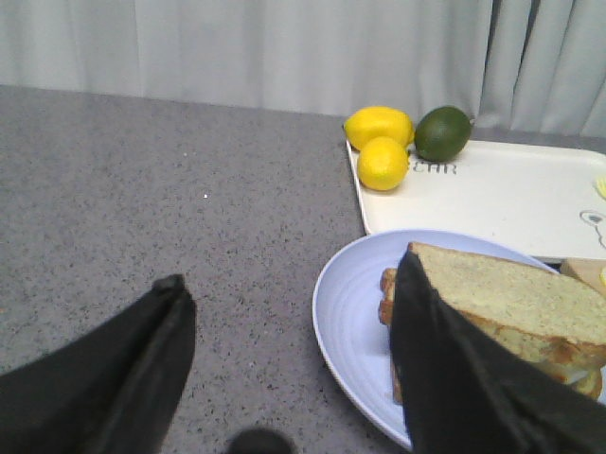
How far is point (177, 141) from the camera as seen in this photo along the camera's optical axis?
603mm

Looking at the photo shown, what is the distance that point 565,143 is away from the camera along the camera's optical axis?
2.383 ft

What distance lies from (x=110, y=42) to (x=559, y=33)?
2.123 feet

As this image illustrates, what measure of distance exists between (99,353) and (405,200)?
0.477 metres

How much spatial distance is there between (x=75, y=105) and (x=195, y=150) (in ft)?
0.718

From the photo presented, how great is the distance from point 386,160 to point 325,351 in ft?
0.884

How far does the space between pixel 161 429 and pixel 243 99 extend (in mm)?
666

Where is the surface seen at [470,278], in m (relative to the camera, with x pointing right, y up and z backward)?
(0.117, -0.051, -0.328)

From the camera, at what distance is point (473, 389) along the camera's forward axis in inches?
3.06

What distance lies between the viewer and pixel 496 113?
2.437 ft

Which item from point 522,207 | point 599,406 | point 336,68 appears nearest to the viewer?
point 599,406

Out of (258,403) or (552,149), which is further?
(552,149)

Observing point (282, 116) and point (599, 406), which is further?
point (282, 116)

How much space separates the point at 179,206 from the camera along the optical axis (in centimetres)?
47.5

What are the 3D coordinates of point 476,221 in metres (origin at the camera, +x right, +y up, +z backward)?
(0.186, -0.017, -0.501)

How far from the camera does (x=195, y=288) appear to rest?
14.81 inches

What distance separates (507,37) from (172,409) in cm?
71.4

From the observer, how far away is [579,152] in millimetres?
669

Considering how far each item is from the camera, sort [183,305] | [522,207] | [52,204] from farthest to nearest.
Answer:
1. [522,207]
2. [52,204]
3. [183,305]

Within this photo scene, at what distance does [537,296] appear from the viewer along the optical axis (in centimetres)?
31.2

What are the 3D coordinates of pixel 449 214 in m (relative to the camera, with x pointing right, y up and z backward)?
(0.159, -0.009, -0.510)

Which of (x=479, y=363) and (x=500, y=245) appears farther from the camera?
(x=500, y=245)

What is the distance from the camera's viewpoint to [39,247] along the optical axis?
0.402 m
